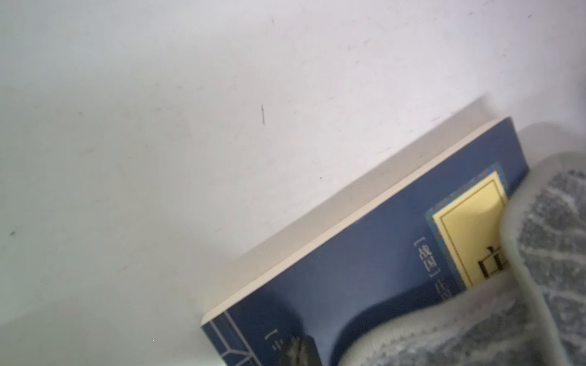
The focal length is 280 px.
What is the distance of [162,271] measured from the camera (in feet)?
0.30

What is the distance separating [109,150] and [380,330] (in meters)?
0.10

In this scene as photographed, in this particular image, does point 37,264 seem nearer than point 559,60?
Yes

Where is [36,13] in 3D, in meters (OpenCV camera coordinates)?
(-0.072, -0.044, 0.082)

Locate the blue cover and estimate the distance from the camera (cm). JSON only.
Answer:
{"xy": [360, 281], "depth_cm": 9.4}

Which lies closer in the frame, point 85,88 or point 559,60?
point 85,88

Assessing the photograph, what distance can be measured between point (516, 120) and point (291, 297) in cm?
10.5

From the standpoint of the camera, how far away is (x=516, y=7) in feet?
0.33

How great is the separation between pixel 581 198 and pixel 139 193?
16.0 centimetres

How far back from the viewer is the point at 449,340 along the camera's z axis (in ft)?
0.33

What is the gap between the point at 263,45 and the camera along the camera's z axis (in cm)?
9.0

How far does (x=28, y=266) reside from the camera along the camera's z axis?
85mm

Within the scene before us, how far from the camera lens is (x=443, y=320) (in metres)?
0.10

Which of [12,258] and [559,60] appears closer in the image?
[12,258]

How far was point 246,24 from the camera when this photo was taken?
0.09 m

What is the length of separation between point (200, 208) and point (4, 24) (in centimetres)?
7.1

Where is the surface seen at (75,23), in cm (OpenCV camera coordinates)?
(-6.2, -4.3, 8.3)

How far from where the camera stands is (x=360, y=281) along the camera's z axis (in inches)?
3.70
